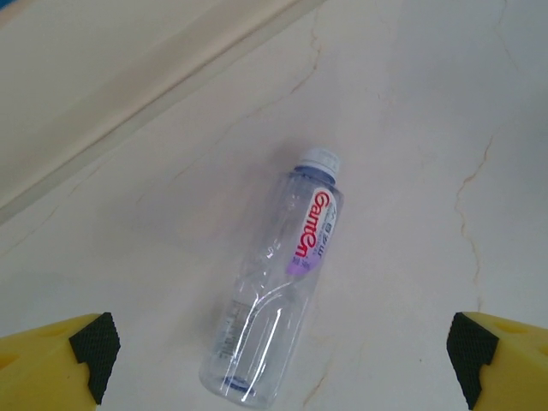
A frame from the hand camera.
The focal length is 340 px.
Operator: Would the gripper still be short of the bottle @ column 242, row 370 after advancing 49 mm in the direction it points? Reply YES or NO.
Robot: YES.
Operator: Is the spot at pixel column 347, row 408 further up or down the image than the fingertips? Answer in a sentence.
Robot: The spot at pixel column 347, row 408 is further down in the image.
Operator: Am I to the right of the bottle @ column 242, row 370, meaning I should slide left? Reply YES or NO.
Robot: YES.
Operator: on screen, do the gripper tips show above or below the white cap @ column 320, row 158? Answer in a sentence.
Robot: The gripper tips appear below the white cap @ column 320, row 158 in the picture.
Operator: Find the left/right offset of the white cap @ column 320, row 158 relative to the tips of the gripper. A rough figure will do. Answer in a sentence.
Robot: The lateral offset of the white cap @ column 320, row 158 from the gripper fingertips is 31 mm right.
